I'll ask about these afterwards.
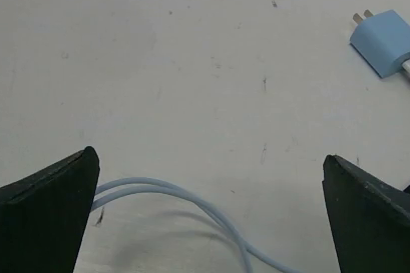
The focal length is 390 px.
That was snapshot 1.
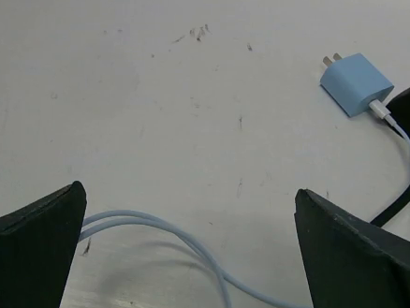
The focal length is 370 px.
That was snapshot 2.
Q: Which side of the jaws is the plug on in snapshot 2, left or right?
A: right
